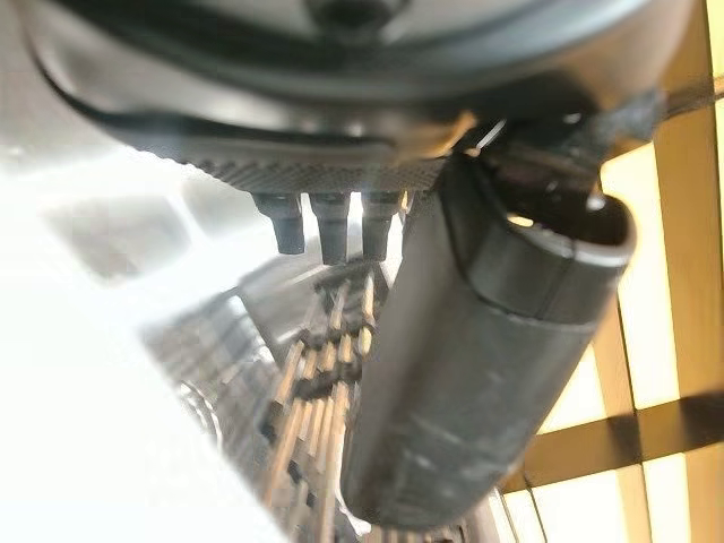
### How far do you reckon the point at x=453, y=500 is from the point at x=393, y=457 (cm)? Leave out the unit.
1.8

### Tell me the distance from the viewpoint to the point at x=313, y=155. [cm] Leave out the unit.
6.4

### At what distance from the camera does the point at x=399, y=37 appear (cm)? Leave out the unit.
4.2

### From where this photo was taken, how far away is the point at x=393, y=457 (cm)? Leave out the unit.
7.2

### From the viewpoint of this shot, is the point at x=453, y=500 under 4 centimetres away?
no

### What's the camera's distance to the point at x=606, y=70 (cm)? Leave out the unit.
4.5

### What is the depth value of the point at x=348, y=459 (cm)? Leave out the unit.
8.8

